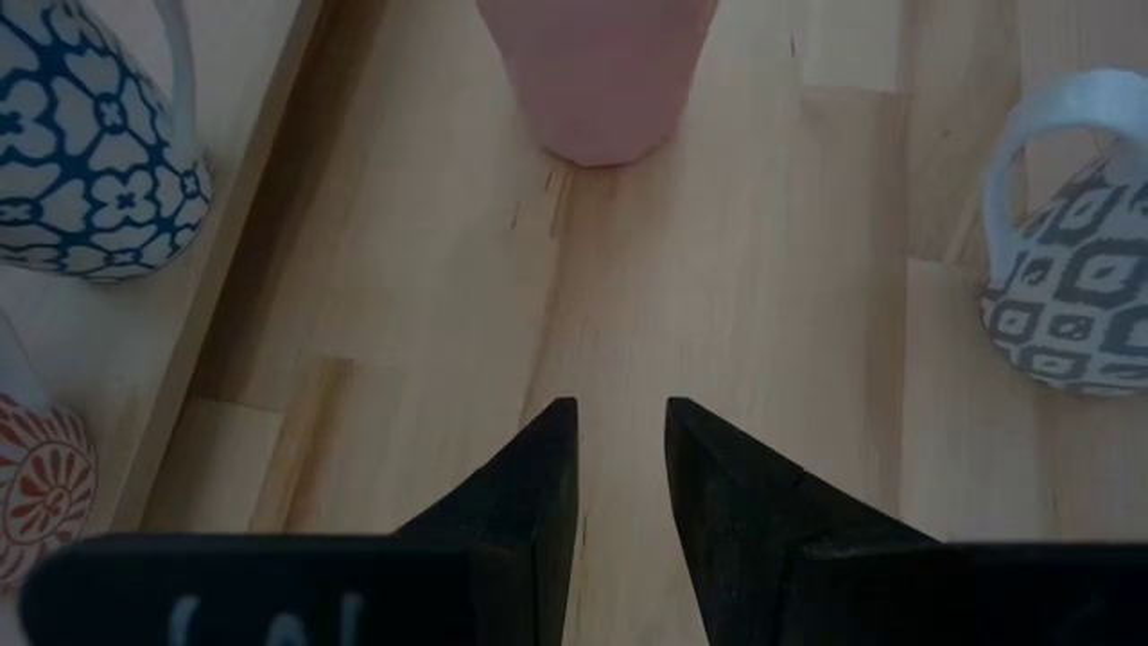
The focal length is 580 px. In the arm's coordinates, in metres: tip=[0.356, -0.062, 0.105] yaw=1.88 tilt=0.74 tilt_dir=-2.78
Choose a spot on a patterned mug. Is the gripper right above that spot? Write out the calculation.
Patterned mug: at (1066, 295)
Spot straight below the gripper: (622, 497)
Error right in the picture ≈ 0.132 m
Error up in the picture ≈ 0.050 m
Picture right, in the arm's axes = (cos(yaw), sin(yaw)) = (cos(1.88), sin(1.88)) = (-0.304, 0.953)
Picture up, in the arm's axes = (-sin(yaw), cos(yaw)) = (-0.953, -0.304)
Move = error right * picture right + error up * picture up = 0.132 * (-0.304, 0.953) + 0.050 * (-0.953, -0.304) = (-0.088, 0.111) m
Goal = tip + move = (0.356, -0.062) + (-0.088, 0.111) = (0.268, 0.049) m
Distance to move = sqrt((-0.088)^2 + 0.111^2) = 0.142 m
Lined up (within 0.02 m)? 0.142 >= 0.02, so no
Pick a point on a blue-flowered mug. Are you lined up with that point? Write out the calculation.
Blue-flowered mug: at (104, 182)
Spot straight below the gripper: (622, 497)
Error right in the picture ≈ -0.147 m
Error up in the picture ≈ 0.076 m
Picture right, in the arm's axes = (cos(yaw), sin(yaw)) = (cos(1.88), sin(1.88)) = (-0.304, 0.953)
Picture up, in the arm's axes = (-sin(yaw), cos(yaw)) = (-0.953, -0.304)
Move = error right * picture right + error up * picture up = -0.147 * (-0.304, 0.953) + 0.076 * (-0.953, -0.304) = (-0.028, -0.163) m
Goal = tip + move = (0.356, -0.062) + (-0.028, -0.163) = (0.328, -0.225) m
Distance to move = sqrt((-0.028)^2 + (-0.163)^2) = 0.165 m
Lined up (within 0.02 m)? 0.165 >= 0.02, so no
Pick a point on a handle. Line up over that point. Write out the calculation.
Handle: at (1098, 99)
Spot straight below the gripper: (622, 497)
Error right in the picture ≈ 0.118 m
Error up in the picture ≈ 0.084 m
Picture right, in the arm's axes = (cos(yaw), sin(yaw)) = (cos(1.88), sin(1.88)) = (-0.304, 0.953)
Picture up, in the arm's axes = (-sin(yaw), cos(yaw)) = (-0.953, -0.304)
Move = error right * picture right + error up * picture up = 0.118 * (-0.304, 0.953) + 0.084 * (-0.953, -0.304) = (-0.116, 0.087) m
Goal = tip + move = (0.356, -0.062) + (-0.116, 0.087) = (0.240, 0.025) m
Distance to move = sqrt((-0.116)^2 + 0.087^2) = 0.145 m
Already lined up (within 0.02 m)? 0.145 >= 0.02, so no
